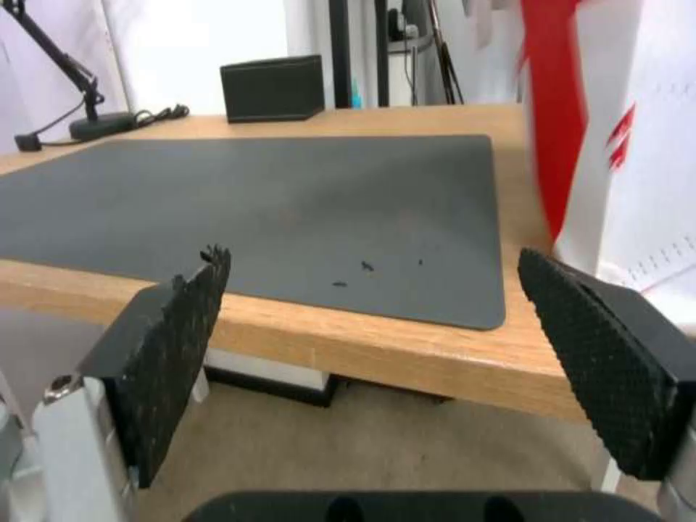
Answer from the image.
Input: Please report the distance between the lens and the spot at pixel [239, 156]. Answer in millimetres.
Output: It's roughly 589 millimetres from the lens.
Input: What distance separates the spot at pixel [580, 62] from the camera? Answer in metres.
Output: Close to 0.201 metres.
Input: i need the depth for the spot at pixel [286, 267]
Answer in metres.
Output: 0.309 metres.
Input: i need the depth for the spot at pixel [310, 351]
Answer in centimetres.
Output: Around 25.6 centimetres.
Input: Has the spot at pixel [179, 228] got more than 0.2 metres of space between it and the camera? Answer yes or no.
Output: yes
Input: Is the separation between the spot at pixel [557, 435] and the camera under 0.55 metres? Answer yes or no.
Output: no
